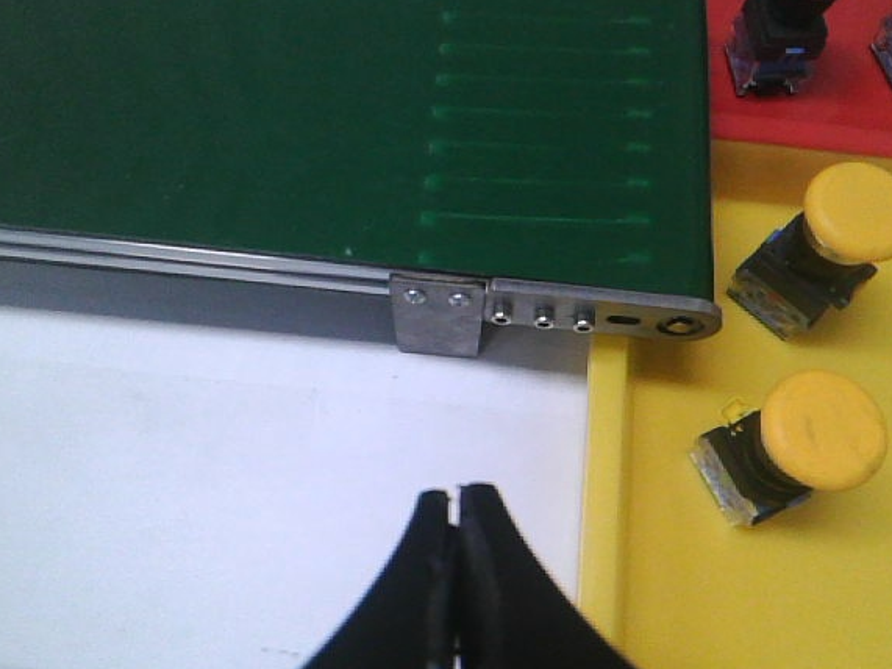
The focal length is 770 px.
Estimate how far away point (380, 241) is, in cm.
26.4
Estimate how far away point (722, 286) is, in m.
0.338
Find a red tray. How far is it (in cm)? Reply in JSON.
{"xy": [847, 110], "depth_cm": 37.4}
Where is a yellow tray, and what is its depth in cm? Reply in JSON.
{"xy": [813, 621], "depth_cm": 28.8}
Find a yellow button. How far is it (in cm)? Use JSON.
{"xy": [824, 430], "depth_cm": 23.7}
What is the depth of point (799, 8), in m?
0.329
